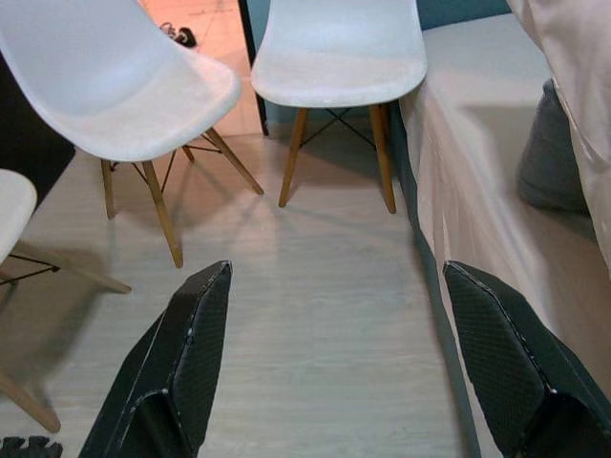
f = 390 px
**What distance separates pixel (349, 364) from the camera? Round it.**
86 cm

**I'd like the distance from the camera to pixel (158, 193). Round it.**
99 cm

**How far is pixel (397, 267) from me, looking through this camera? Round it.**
101 cm

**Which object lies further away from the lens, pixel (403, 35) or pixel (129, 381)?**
Pixel (403, 35)

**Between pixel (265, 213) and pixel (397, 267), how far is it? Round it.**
43 cm

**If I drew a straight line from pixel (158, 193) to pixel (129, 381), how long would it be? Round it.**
99 cm

